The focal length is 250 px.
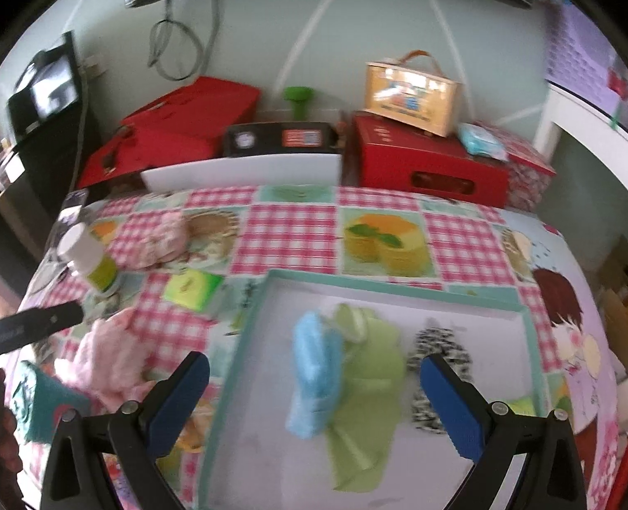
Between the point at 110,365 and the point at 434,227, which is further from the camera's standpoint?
the point at 434,227

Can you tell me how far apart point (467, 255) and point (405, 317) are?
0.456 ft

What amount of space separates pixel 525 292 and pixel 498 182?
0.285m

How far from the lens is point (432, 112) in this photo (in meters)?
0.424

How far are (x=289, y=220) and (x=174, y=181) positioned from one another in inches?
11.36

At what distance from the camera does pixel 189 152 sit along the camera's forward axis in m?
0.405

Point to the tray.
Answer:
(528, 352)

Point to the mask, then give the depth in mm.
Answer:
(314,385), 139 mm

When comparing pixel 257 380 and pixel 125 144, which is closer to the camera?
pixel 257 380

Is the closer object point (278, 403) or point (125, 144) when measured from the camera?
point (278, 403)

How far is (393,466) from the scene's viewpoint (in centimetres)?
14.1

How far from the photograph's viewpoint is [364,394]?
172 mm

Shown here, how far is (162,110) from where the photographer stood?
0.400 meters

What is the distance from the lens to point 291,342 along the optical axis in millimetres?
220

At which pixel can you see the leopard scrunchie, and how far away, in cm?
[435,339], 18.9 cm

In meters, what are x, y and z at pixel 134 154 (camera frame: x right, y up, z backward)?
(-0.412, 0.247, -0.449)

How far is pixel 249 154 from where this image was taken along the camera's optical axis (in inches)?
15.86

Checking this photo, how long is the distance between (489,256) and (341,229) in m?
0.212

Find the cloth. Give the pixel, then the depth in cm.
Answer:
(365, 405), 16.9 cm

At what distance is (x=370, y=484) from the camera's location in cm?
13.2

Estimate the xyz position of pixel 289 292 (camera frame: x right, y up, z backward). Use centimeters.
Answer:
(-2.5, -3.8, -25.6)
